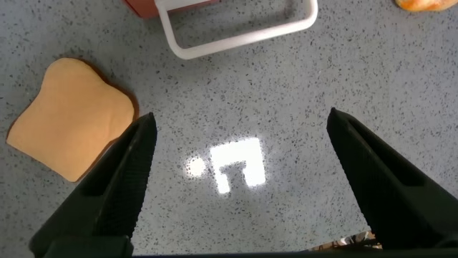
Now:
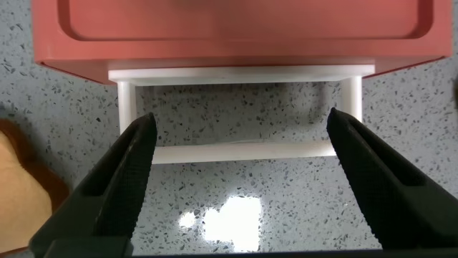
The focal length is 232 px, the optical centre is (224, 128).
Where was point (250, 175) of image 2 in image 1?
[252, 63]
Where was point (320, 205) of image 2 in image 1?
[302, 75]
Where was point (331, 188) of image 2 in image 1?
[308, 61]
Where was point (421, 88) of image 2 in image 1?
out of view
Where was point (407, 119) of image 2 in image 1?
[353, 1]
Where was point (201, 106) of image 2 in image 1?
[209, 21]
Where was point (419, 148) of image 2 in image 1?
[364, 22]
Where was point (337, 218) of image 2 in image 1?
[315, 82]
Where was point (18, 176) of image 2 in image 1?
[106, 90]
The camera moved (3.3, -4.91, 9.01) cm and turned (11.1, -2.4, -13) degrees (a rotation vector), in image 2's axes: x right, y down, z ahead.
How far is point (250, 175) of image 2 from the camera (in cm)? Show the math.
Match in image 1: (252, 63)
Lens distortion: small
Corrected for the turn = (252, 63) rotated by (-11.1, 2.4, 13) degrees = (269, 118)
Disparity in y = 118 - 175 = -57 px
Pixels from centre = 118 - 128 = -10 px
Depth = (focal length × move down - pixels from centre × move ahead) / disparity = (232 × (-4.91) - (-10) × 9.01) / (-57) = (-1139.12 - (-90.1)) / (-57) = -1049.02 / (-57) = 18.4 cm
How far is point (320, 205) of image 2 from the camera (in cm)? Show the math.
Match in image 1: (302, 75)
Lens distortion: small
Corrected for the turn = (302, 75) rotated by (-11.1, 2.4, 13) degrees = (316, 140)
Disparity in y = 140 - 205 = -65 px
Pixels from centre = 140 - 128 = 12 px
Depth = (focal length × move down - pixels from centre × move ahead) / disparity = (232 × (-4.91) - 12 × 9.01) / (-65) = (-1139.12 - 108.12) / (-65) = -1247.24 / (-65) = 19.2 cm
